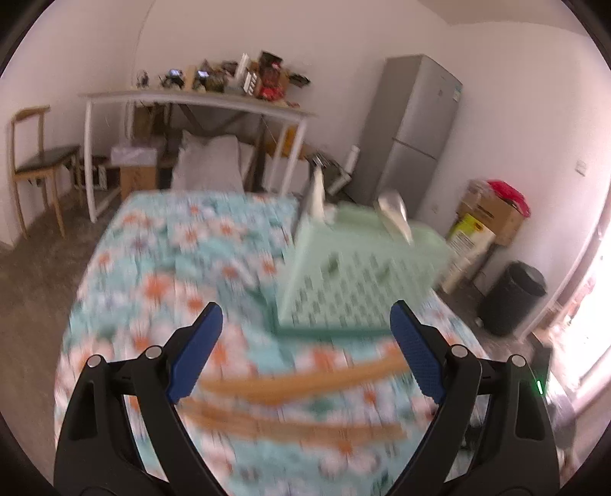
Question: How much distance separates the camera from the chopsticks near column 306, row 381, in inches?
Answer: 7.7 in

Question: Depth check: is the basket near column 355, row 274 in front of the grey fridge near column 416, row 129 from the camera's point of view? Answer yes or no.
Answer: Yes

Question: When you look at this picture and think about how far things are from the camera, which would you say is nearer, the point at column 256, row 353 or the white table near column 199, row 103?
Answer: The point at column 256, row 353

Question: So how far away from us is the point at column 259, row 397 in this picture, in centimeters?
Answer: 17.0 cm

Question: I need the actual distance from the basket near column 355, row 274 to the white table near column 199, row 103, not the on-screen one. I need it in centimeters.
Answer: 99.1 cm

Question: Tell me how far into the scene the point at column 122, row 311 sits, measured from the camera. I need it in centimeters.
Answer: 18.0 cm

